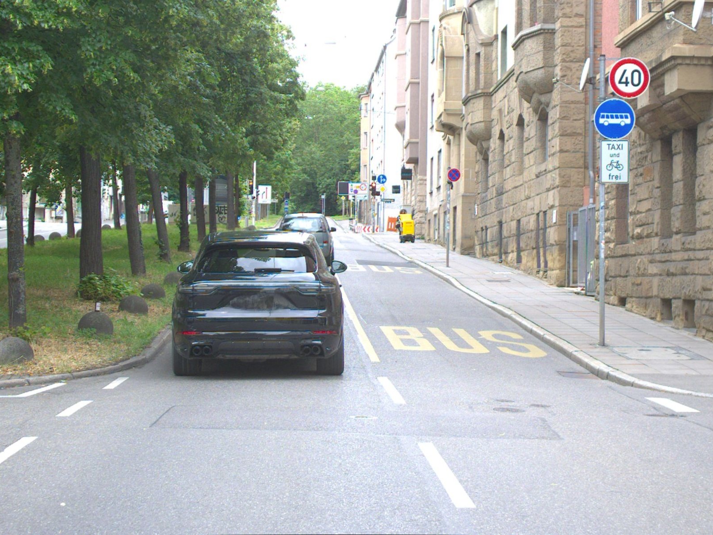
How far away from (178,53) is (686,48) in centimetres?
903

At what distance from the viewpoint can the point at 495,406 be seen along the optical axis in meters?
15.3

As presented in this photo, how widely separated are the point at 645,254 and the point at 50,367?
14.6m

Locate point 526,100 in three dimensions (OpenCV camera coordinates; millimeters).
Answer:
(5058, -4953, 45639)

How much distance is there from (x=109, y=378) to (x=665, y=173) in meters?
13.0

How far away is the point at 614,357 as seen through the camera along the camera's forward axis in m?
21.0

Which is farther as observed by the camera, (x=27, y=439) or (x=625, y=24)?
(x=625, y=24)

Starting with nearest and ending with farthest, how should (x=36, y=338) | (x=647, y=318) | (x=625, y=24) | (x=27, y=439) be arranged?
(x=27, y=439) → (x=36, y=338) → (x=647, y=318) → (x=625, y=24)

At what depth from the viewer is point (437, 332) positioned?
24.9m

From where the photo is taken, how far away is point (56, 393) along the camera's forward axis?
52.7 ft

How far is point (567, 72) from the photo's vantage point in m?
37.9

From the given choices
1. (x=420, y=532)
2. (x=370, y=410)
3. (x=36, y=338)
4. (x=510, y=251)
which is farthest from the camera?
(x=510, y=251)

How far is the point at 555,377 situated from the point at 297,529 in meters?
11.4

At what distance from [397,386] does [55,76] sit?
5730 mm

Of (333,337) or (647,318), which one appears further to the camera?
(647,318)

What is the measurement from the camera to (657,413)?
15.7 meters

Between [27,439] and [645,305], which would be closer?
[27,439]

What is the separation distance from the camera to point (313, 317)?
54.1 ft

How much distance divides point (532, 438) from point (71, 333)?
957cm

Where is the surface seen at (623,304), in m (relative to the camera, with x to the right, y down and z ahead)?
(5.32, 0.74, 30.52)

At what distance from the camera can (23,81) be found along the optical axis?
1697 centimetres

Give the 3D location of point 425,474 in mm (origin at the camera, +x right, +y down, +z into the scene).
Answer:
(466, 1394, 10362)

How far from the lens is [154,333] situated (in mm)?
21375
